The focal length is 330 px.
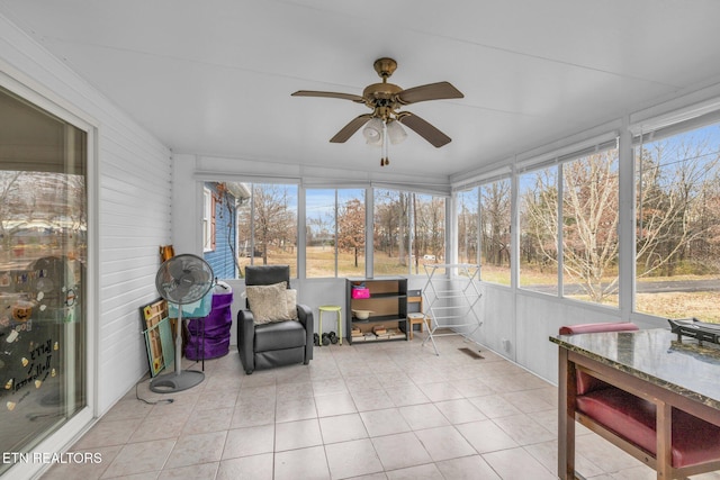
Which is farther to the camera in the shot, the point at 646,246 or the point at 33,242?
the point at 646,246

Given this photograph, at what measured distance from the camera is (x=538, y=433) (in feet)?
7.93

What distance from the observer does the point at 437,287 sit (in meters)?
5.28

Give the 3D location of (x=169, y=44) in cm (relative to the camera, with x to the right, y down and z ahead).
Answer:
(-108, -111, 188)

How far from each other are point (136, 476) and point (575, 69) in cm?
368

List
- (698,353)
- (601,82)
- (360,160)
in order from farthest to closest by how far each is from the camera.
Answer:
(360,160) > (601,82) > (698,353)

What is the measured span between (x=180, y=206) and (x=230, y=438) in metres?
2.89

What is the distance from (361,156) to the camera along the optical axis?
427 centimetres

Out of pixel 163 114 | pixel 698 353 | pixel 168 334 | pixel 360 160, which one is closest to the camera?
pixel 698 353

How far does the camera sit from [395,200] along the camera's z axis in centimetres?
517

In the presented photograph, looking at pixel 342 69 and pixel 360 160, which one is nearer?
pixel 342 69

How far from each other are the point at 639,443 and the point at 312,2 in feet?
8.27

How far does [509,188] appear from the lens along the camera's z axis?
417 cm

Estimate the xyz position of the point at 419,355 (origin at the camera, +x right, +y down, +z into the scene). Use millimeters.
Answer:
(730, 1433, 4082)

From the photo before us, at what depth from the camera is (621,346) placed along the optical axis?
1.71 metres

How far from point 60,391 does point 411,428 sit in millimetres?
2426

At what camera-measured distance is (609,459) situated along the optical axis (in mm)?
2127

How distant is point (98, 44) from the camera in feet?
6.22

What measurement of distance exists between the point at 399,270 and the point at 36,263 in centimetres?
414

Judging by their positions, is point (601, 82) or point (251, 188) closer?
point (601, 82)

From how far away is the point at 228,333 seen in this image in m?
4.11

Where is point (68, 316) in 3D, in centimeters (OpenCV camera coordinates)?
(-200, 52, 226)

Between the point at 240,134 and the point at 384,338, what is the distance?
3.21 meters
